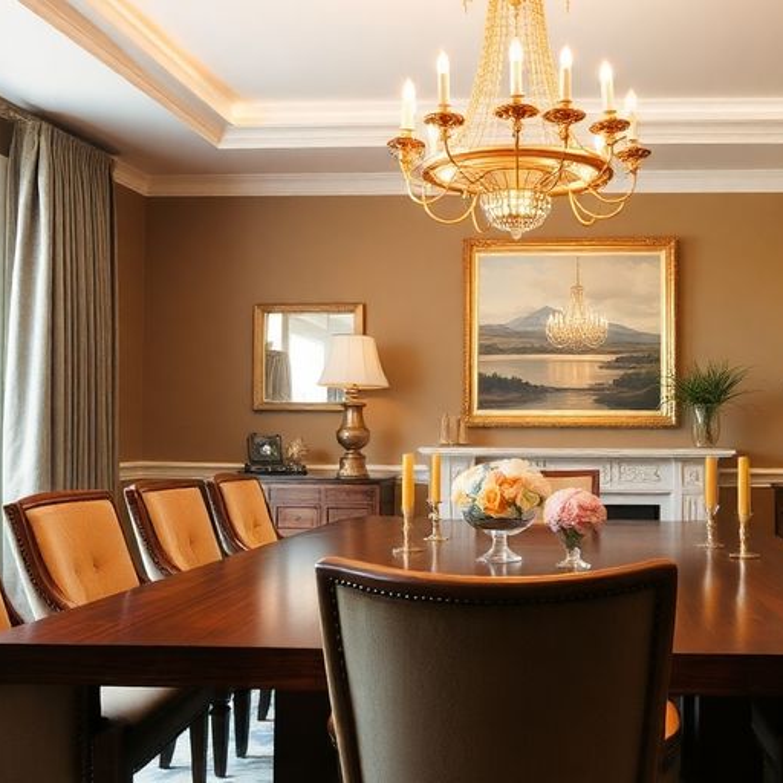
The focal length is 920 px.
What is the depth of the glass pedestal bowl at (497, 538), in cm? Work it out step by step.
Opposite edges: (463, 518), (536, 518)
Actual size: about 18.5 cm
Size in pixels = 536 - 463 = 73 px
Depth = focal length * actual size / size in pixels = 920 * 18.5 / 73 = 233.2 cm
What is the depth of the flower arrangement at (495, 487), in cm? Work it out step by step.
Opposite edges: (452, 492), (550, 488)
Actual size: about 24.3 cm
Size in pixels = sqrt((550 - 452)^2 + (492 - 488)^2) = 98 px
Depth = focal length * actual size / size in pixels = 920 * 24.3 / 98 = 228.1 cm
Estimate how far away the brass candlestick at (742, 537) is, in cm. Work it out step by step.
Opposite edges: (738, 514), (748, 560)
Actual size: about 13.1 cm
Size in pixels = sqrt((748 - 738)^2 + (560 - 514)^2) = 47 px
Depth = focal length * actual size / size in pixels = 920 * 13.1 / 47 = 256.4 cm
